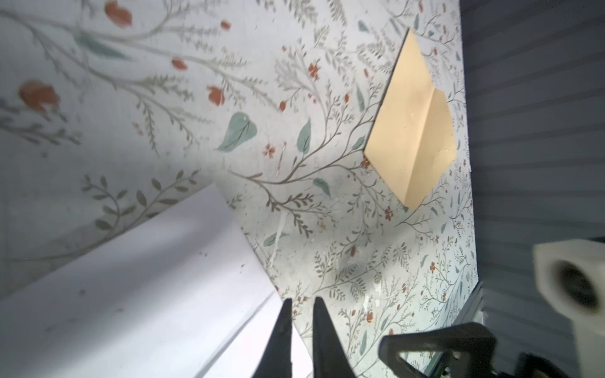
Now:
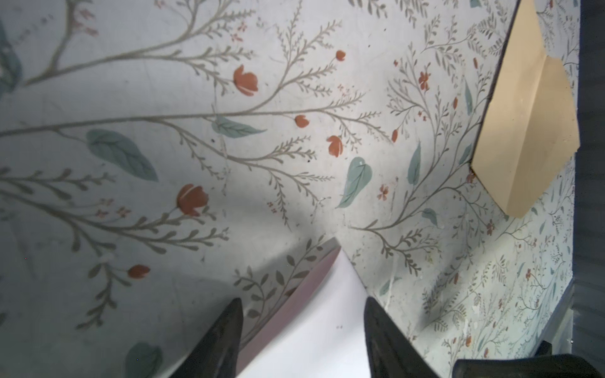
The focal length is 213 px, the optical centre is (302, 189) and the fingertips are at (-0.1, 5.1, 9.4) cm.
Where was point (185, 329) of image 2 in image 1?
[9, 220]
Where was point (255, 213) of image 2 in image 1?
[116, 129]
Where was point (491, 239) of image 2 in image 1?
[390, 224]
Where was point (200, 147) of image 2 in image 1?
[56, 52]
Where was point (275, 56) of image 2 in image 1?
[154, 4]
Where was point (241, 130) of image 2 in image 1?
[108, 52]
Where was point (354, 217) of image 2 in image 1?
[235, 163]
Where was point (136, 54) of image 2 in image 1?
out of view
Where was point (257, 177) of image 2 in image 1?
[123, 97]
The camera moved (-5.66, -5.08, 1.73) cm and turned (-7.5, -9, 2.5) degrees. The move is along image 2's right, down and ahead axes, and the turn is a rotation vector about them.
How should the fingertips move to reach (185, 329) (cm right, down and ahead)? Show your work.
Same point in image 1: (9, 220)
Lens distortion: small
Corrected for the turn = (9, 220) rotated by (7.5, 9, -2.5) degrees = (92, 199)
Disparity in y = 199 - 329 = -130 px
Pixels from centre = 199 - 189 = 10 px
Depth = (focal length × move down - pixels from centre × move ahead) / disparity = (213 × (-5.08) - 10 × 1.73) / (-130) = (-1082.04 - 17.3) / (-130) = -1099.34 / (-130) = 8.5 cm
Right of the camera ≈ -4.7 cm
Down from the camera ≈ 5.2 cm
From the fingertips = (right, down, depth) - fingertips = (-4.7, 5.2, 8.5) - (-0.1, 5.1, 9.4) = (-4.6, 0.1, -0.9) cm
Between the fingers? maybe
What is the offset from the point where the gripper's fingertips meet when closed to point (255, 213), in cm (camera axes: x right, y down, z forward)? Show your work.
Same point in image 1: (116, 129)
Lens distortion: small
Corrected for the turn = (116, 129) rotated by (7.5, 9, -2.5) degrees = (160, 114)
Disparity in y = 114 - 213 = -99 px
Pixels from centre = 114 - 189 = -75 px
Depth = (focal length × move down - pixels from centre × move ahead) / disparity = (213 × (-5.08) - (-75) × 1.73) / (-99) = (-1082.04 - (-129.75)) / (-99) = -952.29 / (-99) = 9.6 cm
Right of the camera = (x - centre x) × depth / focal length = (255 - 302) × 9.6 / 213 = -2.1 cm
Down from the camera = (y - centre y) × depth / focal length = (213 - 189) × 9.6 / 213 = 1.1 cm
From the fingertips = (right, down, depth) - fingertips = (-2.1, 1.1, 9.6) - (-0.1, 5.1, 9.4) = (-2.0, -4.0, 0.2) cm
Between the fingers? no
